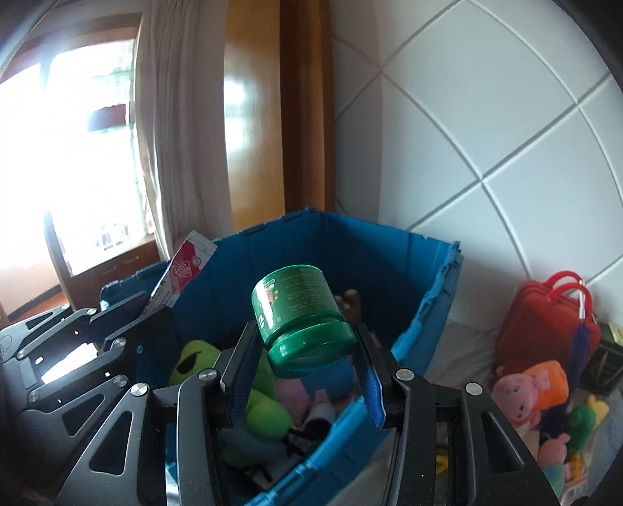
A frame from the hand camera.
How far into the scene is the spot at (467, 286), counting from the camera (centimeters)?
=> I'd estimate 60.5 cm.
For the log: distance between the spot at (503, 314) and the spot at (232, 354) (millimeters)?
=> Approximately 780 mm.
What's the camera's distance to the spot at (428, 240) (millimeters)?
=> Looks like 485 mm.
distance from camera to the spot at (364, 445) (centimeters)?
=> 13.9 cm from the camera.
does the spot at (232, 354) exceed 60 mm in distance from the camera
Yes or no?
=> Yes.
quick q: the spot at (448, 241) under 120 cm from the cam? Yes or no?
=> Yes.
